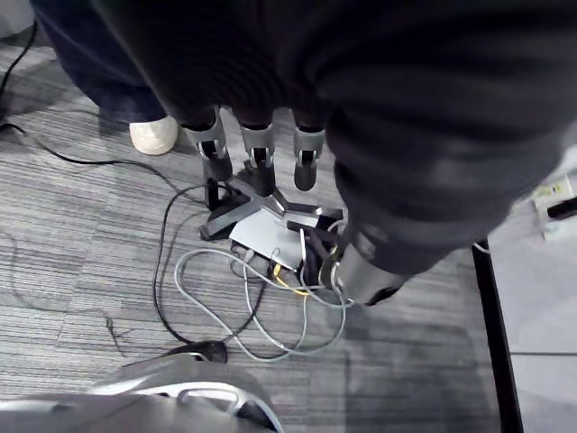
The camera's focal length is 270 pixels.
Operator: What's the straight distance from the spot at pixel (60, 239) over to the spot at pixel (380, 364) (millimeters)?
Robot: 742
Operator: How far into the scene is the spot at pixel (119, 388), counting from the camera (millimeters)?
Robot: 242
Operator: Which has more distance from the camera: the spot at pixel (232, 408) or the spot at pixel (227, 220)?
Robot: spot at pixel (227, 220)
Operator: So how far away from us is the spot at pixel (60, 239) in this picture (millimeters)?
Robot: 537
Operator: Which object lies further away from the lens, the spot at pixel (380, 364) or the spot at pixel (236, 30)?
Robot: spot at pixel (380, 364)
